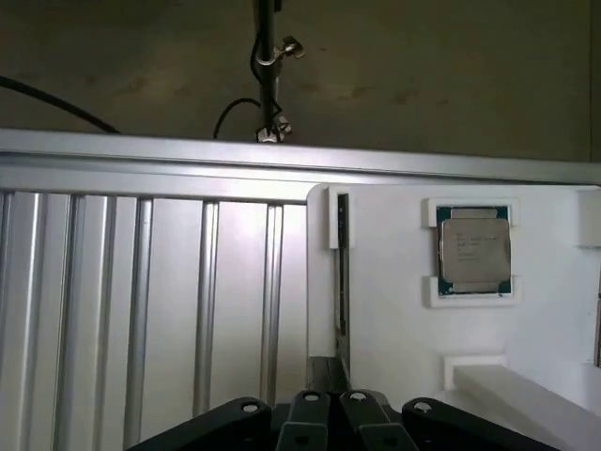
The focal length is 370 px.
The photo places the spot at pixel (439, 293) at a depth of 217 mm.
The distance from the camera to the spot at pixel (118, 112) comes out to 1091 mm.
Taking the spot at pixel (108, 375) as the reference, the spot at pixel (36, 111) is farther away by 856 mm.
